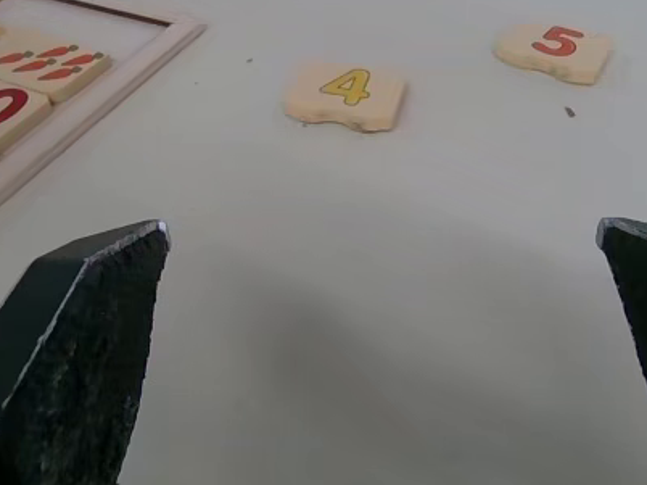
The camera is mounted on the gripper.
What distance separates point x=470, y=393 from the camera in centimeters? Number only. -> 12.4
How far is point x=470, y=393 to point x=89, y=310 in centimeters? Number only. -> 7.9
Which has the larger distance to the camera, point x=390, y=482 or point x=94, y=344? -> point x=390, y=482
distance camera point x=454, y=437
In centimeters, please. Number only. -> 11.9
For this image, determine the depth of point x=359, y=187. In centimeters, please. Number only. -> 17.2
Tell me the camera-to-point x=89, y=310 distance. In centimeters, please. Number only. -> 7.2
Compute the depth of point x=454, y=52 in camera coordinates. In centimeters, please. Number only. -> 22.0
